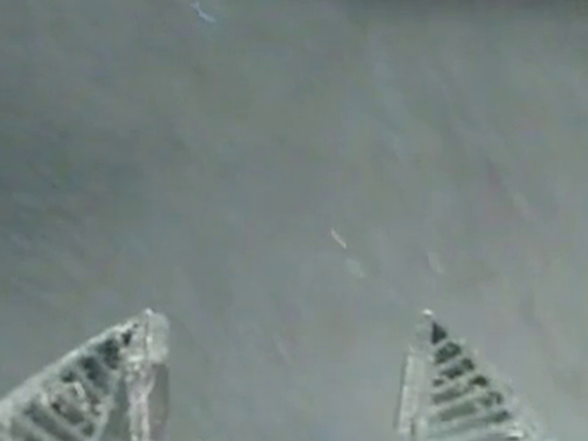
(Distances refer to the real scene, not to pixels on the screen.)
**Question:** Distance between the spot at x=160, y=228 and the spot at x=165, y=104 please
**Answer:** It's about 3 centimetres.

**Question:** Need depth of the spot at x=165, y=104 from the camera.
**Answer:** 21 centimetres.

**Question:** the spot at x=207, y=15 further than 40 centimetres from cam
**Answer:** nope

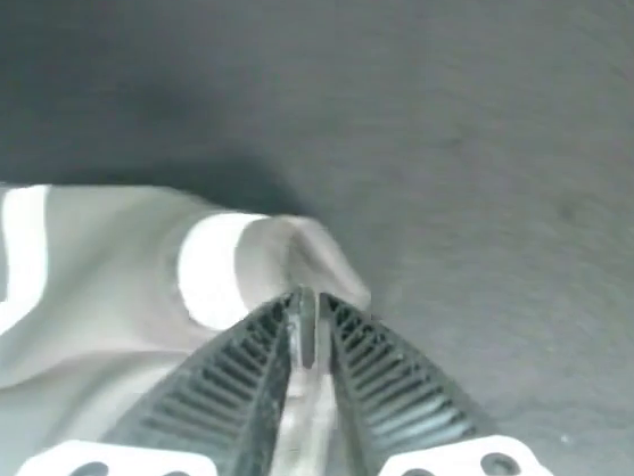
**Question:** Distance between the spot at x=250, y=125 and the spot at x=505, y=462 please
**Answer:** It's about 15 centimetres.

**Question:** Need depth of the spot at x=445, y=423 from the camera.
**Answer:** 8 centimetres.

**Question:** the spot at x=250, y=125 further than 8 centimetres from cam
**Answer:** yep

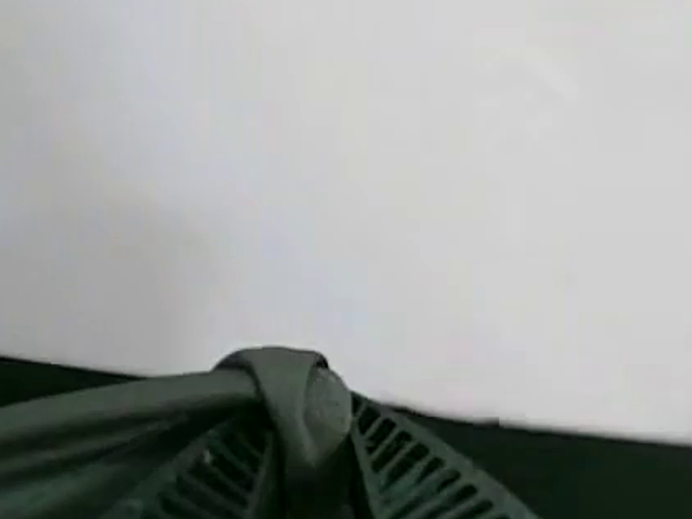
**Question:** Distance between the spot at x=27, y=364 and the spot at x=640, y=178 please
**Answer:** It's about 24 centimetres.

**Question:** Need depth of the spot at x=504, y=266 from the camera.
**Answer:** 27 centimetres.

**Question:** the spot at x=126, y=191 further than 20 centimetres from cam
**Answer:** yep

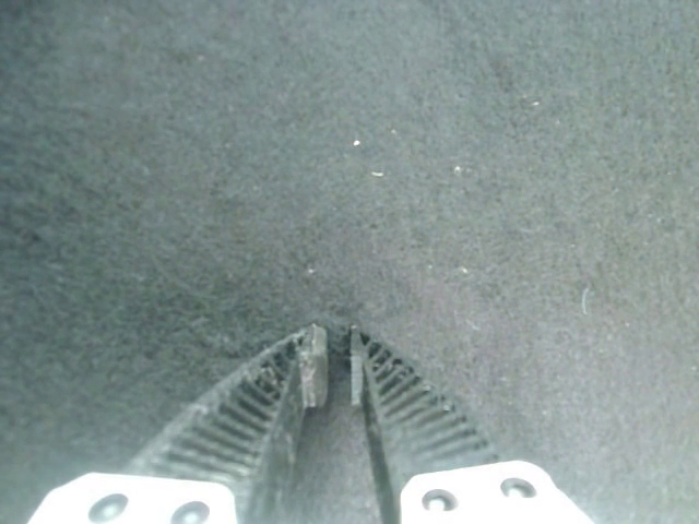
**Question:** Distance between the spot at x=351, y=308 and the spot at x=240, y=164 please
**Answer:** It's about 5 centimetres.

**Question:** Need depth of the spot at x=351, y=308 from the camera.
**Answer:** 14 centimetres.

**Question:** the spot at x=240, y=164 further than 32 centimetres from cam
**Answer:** nope

